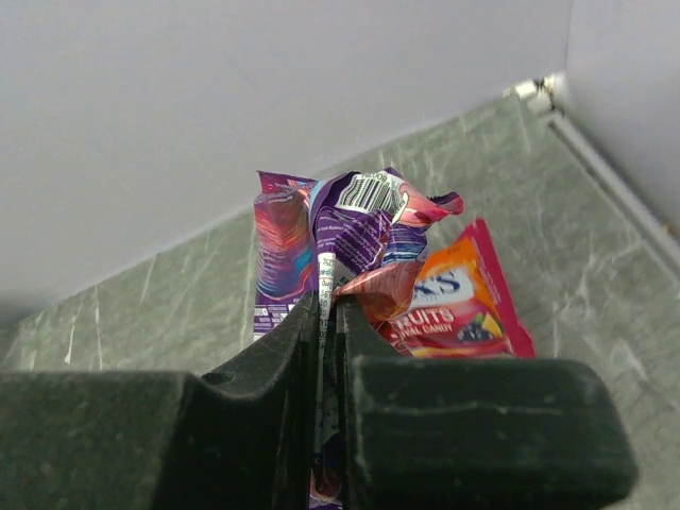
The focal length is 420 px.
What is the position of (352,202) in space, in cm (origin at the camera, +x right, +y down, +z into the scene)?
(0.1, -1.8, 14.8)

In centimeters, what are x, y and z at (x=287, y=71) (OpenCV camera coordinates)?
(-5.5, -16.4, 37.9)

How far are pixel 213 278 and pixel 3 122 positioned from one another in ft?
0.767

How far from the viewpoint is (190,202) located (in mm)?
480

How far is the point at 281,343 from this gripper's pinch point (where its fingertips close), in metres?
0.055

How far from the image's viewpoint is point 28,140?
0.366 m

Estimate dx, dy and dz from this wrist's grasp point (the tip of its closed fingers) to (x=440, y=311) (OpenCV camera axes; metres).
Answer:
(0.063, 0.022, 0.121)

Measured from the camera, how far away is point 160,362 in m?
0.447

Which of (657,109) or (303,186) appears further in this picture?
(657,109)

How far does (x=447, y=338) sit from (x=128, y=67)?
326 millimetres

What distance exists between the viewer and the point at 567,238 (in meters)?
0.364

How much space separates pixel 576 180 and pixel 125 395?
0.431 m

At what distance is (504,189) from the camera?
1.340 feet

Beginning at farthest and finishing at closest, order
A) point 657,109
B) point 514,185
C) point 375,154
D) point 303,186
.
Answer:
point 375,154 → point 514,185 → point 657,109 → point 303,186

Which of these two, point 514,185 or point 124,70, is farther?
point 514,185

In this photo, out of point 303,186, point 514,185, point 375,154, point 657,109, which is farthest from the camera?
point 375,154

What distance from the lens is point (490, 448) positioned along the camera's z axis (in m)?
0.030

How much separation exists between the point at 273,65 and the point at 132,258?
1.034 ft

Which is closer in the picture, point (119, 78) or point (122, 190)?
point (119, 78)

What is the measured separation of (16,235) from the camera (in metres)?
0.448

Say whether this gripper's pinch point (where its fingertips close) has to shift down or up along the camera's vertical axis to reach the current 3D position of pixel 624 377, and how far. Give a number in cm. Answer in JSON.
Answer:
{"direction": "down", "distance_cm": 7.5}

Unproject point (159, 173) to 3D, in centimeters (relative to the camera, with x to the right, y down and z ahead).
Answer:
(-19.7, -8.2, 43.4)

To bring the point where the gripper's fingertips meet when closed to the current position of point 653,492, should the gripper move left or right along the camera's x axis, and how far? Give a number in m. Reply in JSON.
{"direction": "right", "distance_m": 0.024}

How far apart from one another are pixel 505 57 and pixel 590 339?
0.290m

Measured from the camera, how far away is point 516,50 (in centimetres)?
42.4

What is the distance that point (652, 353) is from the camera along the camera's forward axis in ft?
0.994

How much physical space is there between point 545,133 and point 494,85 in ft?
0.263
